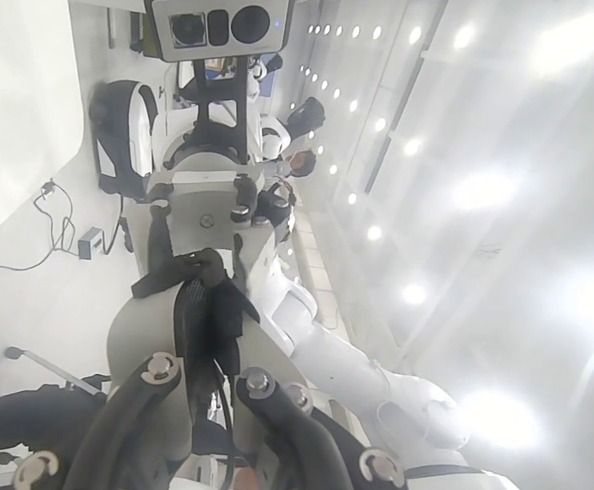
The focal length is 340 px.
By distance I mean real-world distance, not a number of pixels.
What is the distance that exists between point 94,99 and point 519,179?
169.27 inches

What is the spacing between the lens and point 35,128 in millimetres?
346

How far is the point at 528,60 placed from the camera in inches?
183.79

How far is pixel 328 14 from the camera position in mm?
6840

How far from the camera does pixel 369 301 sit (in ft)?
19.234

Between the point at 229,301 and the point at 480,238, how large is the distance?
5001 millimetres

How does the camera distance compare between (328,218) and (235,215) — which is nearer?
(235,215)

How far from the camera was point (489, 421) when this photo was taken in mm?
4095

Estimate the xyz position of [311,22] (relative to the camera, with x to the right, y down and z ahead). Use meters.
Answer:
(0.083, -3.732, 6.744)

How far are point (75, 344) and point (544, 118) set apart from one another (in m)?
4.927

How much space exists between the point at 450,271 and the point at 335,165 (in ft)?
10.711

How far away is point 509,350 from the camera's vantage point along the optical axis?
4128mm

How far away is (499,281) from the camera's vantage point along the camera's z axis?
439.3cm

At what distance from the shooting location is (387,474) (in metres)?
0.074

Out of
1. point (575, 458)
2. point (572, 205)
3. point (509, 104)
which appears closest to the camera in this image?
point (575, 458)

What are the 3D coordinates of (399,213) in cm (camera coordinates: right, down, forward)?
(141.5, -39.5, 581.7)

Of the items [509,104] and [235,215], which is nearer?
[235,215]

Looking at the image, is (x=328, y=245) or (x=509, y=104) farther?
(x=328, y=245)

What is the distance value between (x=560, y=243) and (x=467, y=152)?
158.9 cm

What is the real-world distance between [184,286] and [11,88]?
13.56 inches

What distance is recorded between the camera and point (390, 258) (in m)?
5.786

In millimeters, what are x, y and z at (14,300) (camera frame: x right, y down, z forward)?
(-1271, 244, 1273)

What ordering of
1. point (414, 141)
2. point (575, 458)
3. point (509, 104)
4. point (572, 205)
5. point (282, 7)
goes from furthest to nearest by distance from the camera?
1. point (414, 141)
2. point (509, 104)
3. point (572, 205)
4. point (575, 458)
5. point (282, 7)
